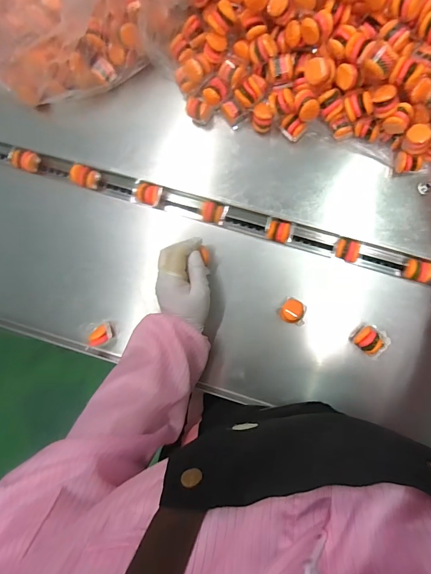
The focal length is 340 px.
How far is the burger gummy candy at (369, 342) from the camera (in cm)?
47.5
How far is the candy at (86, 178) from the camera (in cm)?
52.0
